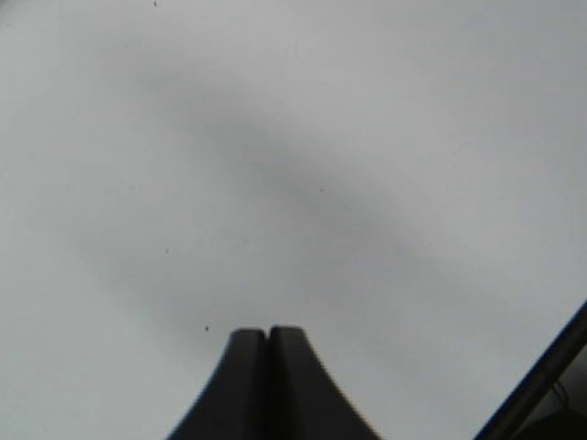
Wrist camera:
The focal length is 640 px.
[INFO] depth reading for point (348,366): 12.1 in.
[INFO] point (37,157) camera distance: 12.2 in.
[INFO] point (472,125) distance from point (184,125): 5.6 in.
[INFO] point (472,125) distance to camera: 12.7 in.
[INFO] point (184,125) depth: 12.4 in.
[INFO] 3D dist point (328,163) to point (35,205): 5.6 in.
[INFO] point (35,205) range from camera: 12.1 in.
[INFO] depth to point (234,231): 12.2 in.
